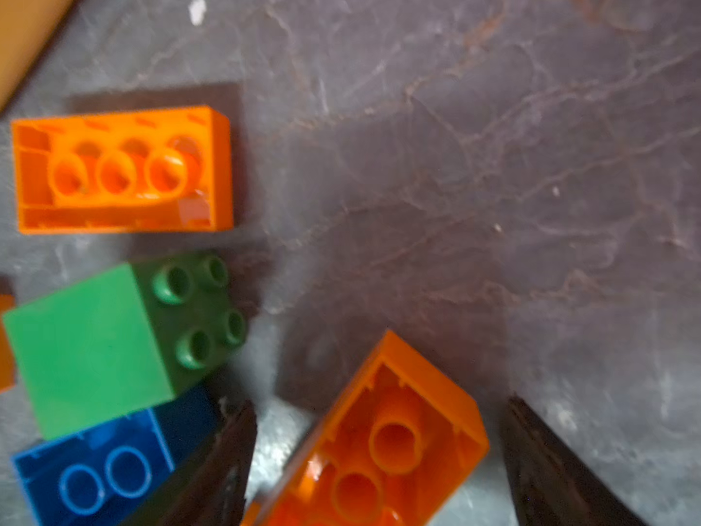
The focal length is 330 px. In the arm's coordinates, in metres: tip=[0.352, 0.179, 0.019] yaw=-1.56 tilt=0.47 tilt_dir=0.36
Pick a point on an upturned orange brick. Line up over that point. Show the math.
Upturned orange brick: pixel (384, 445)
Spot straight below the gripper: (371, 421)
Error right in the image ≈ 0.006 m
Error up in the image ≈ 0.003 m
Image right, in the arm's axes = (cos(yaw), sin(yaw)) = (cos(-1.56), sin(-1.56)) = (0.011, -1.000)
Image up, in the arm's axes = (-sin(yaw), cos(yaw)) = (1.000, 0.011)
Move = error right · image right + error up · image up = 0.006 · (0.011, -1.000) + 0.003 · (1.000, 0.011) = (0.003, -0.006) m
New position = tip + move = (0.352, 0.179) + (0.003, -0.006) = (0.355, 0.173) m
Length of the move = √(0.003² + (-0.006)²) = 0.007 m
Lined up before moving (within 0.02 m)? 0.007 < 0.02, so yes
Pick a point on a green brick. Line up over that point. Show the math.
Green brick: pixel (91, 349)
Spot straight below the gripper: (371, 421)
Error right in the image ≈ -0.064 m
Error up in the image ≈ 0.025 m
Image right, in the arm's axes = (cos(yaw), sin(yaw)) = (cos(-1.56), sin(-1.56)) = (0.011, -1.000)
Image up, in the arm's axes = (-sin(yaw), cos(yaw)) = (1.000, 0.011)
Move = error right · image right + error up · image up = -0.064 · (0.011, -1.000) + 0.025 · (1.000, 0.011) = (0.024, 0.064) m
New position = tip + move = (0.352, 0.179) + (0.024, 0.064) = (0.376, 0.243) m
Length of the move = √(0.024² + 0.064²) = 0.068 m
Lined up before moving (within 0.02 m)? 0.068 ≥ 0.02, so no
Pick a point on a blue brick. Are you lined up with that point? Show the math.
Blue brick: pixel (106, 471)
Spot straight below the gripper: (371, 421)
Error right in the image ≈ -0.072 m
Error up in the image ≈ -0.011 m
Image right, in the arm's axes = (cos(yaw), sin(yaw)) = (cos(-1.56), sin(-1.56)) = (0.011, -1.000)
Image up, in the arm's axes = (-sin(yaw), cos(yaw)) = (1.000, 0.011)
Move = error right · image right + error up · image up = -0.072 · (0.011, -1.000) + (-0.011) · (1.000, 0.011) = (-0.012, 0.072) m
New position = tip + move = (0.352, 0.179) + (-0.012, 0.072) = (0.340, 0.251) m
Length of the move = √((-0.012)² + 0.072²) = 0.073 m
Lined up (within 0.02 m)? 0.073 ≥ 0.02, so no
